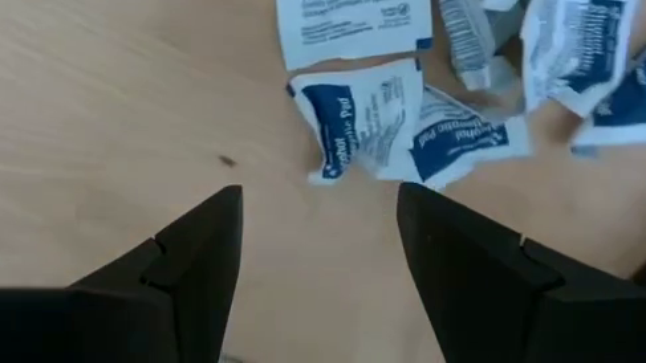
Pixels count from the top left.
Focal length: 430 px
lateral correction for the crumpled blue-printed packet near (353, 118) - right
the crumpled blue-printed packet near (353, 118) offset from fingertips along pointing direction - 0.039 m
